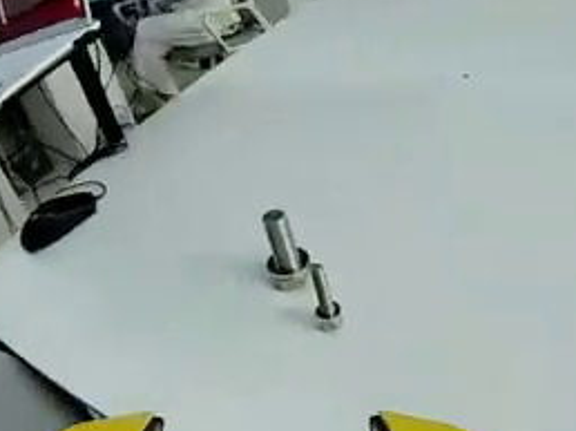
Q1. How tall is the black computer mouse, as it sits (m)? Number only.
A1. 0.027

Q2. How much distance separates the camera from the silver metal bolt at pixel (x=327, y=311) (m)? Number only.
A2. 0.337

